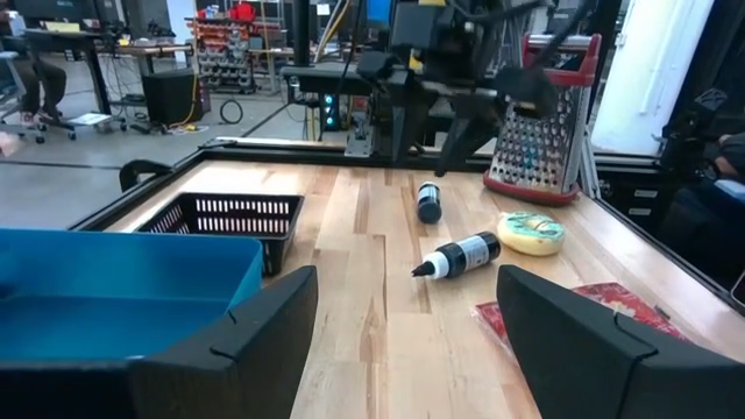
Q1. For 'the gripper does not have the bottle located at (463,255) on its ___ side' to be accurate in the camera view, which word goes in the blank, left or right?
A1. left

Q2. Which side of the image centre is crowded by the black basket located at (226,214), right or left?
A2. left

